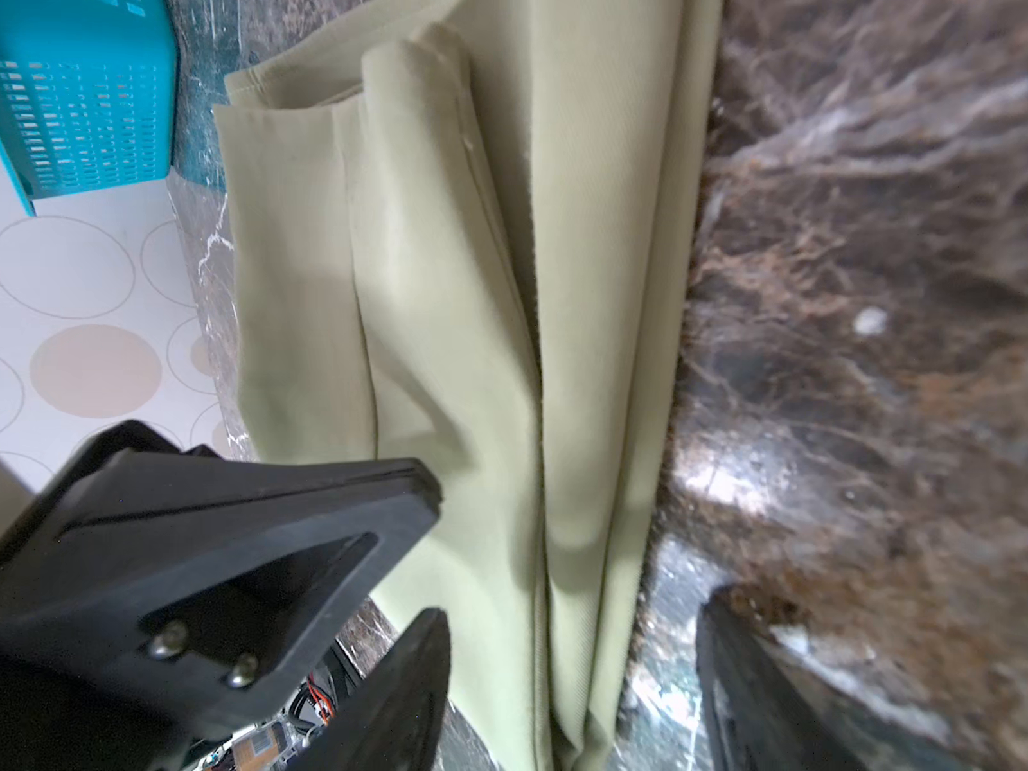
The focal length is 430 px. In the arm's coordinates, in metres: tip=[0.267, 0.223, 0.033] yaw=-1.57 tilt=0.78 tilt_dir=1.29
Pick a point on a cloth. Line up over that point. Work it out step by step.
Cloth: pixel (461, 153)
Where the gripper would land: (613, 590)
Gap right in the picture ≈ -0.037 m
Gap up in the picture ≈ 0.094 m
Picture right, in the arm's axes = (cos(yaw), sin(yaw)) = (cos(-1.57), sin(-1.57)) = (0.001, -1.000)
Picture up, in the arm's axes = (-sin(yaw), cos(yaw)) = (1.000, 0.001)
Move = gap right × picture right + gap up × picture up = -0.037 × (0.001, -1.000) + 0.094 × (1.000, 0.001) = (0.094, 0.037) m
Target = tip + move = (0.267, 0.223) + (0.094, 0.037) = (0.361, 0.260) m
Length of the move = √(0.094² + 0.037²) = 0.101 m
Lined up already (within 0.02 m)? 0.101 ≥ 0.02, so no
